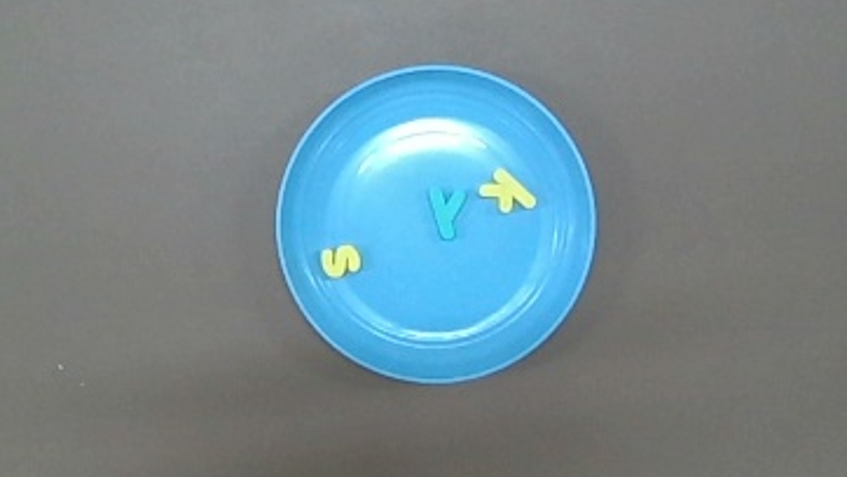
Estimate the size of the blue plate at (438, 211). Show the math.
True size ~ 19.7 cm
Edge pixels: (323, 337), (548, 112)
Size in pixels = sqrt((548 - 323)**2 + (337 - 112)**2) = 318 px
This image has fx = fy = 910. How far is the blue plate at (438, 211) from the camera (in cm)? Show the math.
Distance = focal length * true size / size in pixels = 910 * 19.7 / 318 = 56.4 cm
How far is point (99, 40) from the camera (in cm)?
57.2
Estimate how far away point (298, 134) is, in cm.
58.0
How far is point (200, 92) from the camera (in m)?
0.576
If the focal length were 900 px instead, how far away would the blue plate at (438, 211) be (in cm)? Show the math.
Distance = focal length * true size / size in pixels = 900 * 19.7 / 318 = 55.8 cm
